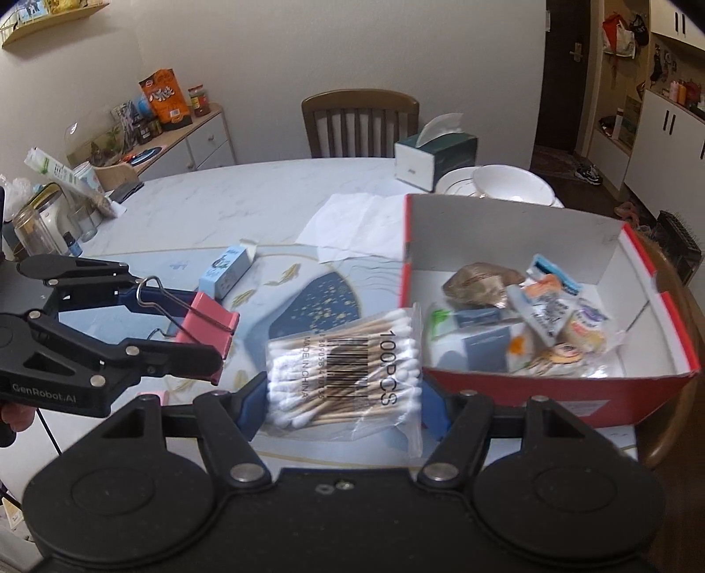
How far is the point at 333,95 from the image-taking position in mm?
1035

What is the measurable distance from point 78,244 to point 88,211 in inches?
3.78

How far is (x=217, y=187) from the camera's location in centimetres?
62.3

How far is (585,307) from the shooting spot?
0.901ft

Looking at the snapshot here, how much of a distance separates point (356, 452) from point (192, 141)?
1.147 metres

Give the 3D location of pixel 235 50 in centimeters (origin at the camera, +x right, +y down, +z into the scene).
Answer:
(-42.3, -96.4, 93.3)

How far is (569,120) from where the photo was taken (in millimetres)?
2082

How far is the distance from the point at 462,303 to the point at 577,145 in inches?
121.90

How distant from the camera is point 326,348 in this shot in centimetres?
13.8

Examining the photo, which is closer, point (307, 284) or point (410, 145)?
point (307, 284)

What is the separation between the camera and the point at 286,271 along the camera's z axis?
422 mm

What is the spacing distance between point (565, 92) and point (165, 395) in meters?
3.226

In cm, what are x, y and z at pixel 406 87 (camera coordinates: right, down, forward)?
(22.0, -78.7, 100.7)

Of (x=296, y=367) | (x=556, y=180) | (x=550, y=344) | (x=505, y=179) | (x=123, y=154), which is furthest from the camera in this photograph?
(x=556, y=180)

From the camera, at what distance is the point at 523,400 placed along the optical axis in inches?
7.73

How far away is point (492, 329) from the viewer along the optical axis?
0.267m

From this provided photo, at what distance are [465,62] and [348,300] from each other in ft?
3.547

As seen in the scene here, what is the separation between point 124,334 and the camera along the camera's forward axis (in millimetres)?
374

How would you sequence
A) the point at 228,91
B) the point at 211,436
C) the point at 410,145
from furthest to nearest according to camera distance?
the point at 228,91
the point at 410,145
the point at 211,436

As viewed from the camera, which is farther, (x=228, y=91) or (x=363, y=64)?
(x=228, y=91)

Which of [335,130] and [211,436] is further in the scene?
[335,130]

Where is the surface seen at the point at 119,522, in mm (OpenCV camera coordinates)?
(-37, 36, 34)

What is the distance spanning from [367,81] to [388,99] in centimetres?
12.4
